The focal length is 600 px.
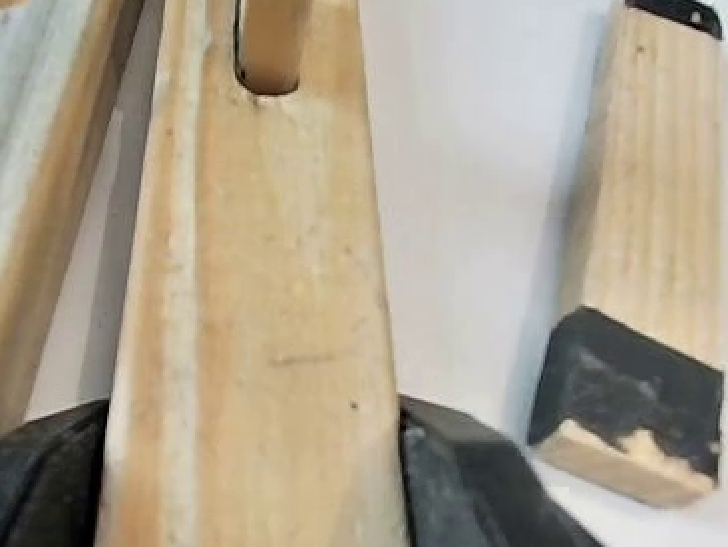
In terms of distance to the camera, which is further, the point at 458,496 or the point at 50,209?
the point at 50,209

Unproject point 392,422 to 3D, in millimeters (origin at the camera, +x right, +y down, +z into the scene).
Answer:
(4, 21, 85)

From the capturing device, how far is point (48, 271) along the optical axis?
0.097 meters

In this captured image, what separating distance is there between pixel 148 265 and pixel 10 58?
4.9 cm

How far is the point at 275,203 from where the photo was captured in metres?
0.104

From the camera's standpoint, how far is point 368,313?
0.096 meters

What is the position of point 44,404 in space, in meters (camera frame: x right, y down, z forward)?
(-0.053, 0.021, 0.092)

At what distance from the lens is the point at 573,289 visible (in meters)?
0.121

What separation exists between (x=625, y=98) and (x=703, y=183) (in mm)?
26

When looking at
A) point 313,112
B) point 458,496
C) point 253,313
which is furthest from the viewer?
point 313,112

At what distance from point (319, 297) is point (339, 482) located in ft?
0.099

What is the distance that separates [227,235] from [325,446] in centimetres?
3.9

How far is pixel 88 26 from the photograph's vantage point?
118mm

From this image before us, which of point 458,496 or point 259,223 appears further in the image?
point 259,223

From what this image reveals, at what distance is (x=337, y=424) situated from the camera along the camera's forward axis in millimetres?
83

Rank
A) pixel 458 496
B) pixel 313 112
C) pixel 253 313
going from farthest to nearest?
pixel 313 112
pixel 253 313
pixel 458 496

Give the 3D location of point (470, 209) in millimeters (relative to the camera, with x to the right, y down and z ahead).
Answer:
(22, -13, 136)

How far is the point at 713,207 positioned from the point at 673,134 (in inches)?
0.79

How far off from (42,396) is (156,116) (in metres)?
0.053

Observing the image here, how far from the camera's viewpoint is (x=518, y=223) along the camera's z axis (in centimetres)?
13.7

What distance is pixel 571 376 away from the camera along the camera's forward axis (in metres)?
0.106

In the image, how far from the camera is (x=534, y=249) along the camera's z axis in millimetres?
135
